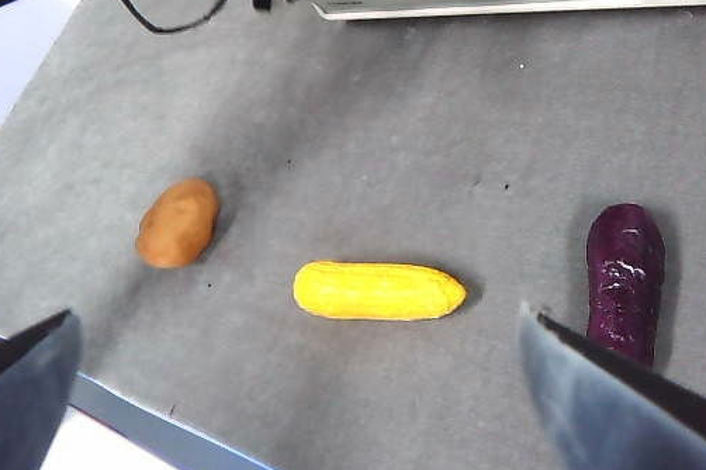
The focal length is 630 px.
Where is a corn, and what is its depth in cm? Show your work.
Position in the image: (329, 289)
Edges: (293, 289), (466, 293)
Span in pixels = √((466 − 293)² + (293 − 289)²) = 173 px
Actual span ≈ 13.1 cm
Distance from the camera = focal length × actual span / span in pixels = 630 × 13.1 / 173 = 47.7 cm
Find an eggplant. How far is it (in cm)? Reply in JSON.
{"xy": [626, 249], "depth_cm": 38.1}
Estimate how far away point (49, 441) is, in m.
0.12
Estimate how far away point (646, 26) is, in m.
0.49
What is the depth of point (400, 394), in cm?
44.8
